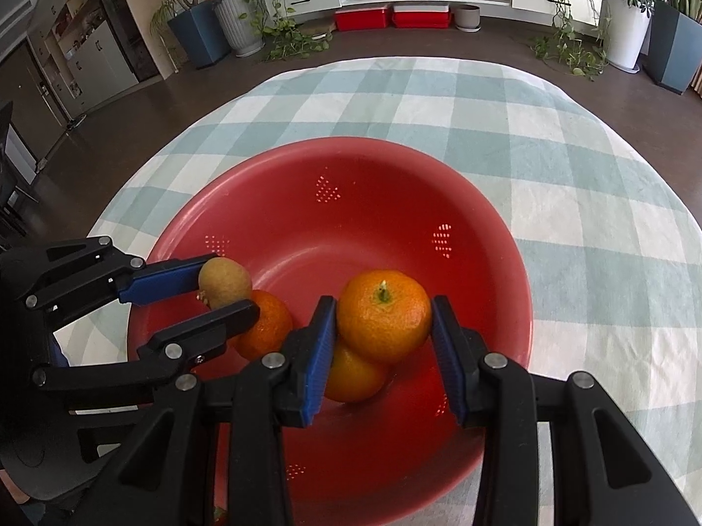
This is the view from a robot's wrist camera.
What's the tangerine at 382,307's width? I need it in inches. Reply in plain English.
My estimate is 1.4 inches.

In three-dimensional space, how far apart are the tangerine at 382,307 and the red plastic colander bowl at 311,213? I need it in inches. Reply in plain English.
Looks like 4.0 inches.

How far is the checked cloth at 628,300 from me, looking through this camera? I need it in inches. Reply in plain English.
Estimated at 5.5 inches.

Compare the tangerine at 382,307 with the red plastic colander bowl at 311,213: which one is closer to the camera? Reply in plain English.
The tangerine.

